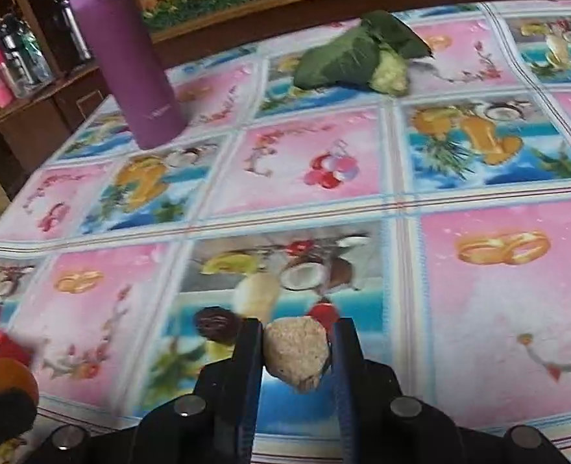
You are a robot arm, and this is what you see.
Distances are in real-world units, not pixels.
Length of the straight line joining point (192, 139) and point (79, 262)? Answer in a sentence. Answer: The direct distance between point (192, 139) and point (79, 262) works out to 174 millimeters.
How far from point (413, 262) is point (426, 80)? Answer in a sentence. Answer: Between point (426, 80) and point (413, 262), the distance is 238 millimeters.
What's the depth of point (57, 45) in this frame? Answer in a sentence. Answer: Point (57, 45) is at a depth of 1286 millimeters.
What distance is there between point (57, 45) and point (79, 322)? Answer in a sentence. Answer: As the crow flies, point (57, 45) to point (79, 322) is 1529 millimeters.
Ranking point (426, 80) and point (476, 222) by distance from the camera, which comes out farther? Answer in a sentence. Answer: Comparing point (476, 222) and point (426, 80), the more distant object is point (426, 80).
